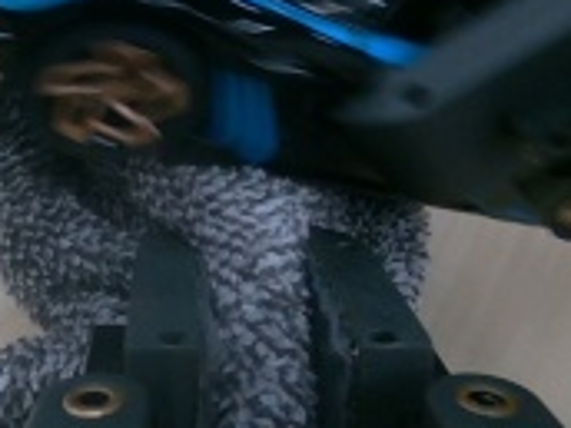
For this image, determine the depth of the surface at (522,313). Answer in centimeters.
21 cm.

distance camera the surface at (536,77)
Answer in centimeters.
9 cm.

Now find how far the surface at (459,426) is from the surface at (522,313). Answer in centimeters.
15 cm.

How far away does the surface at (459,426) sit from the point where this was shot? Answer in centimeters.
7 cm.

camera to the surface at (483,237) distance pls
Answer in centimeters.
22 cm.

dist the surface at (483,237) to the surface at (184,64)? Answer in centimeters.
15 cm.

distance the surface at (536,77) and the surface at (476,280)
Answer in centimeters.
13 cm.

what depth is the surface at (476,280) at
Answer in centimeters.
21 cm.

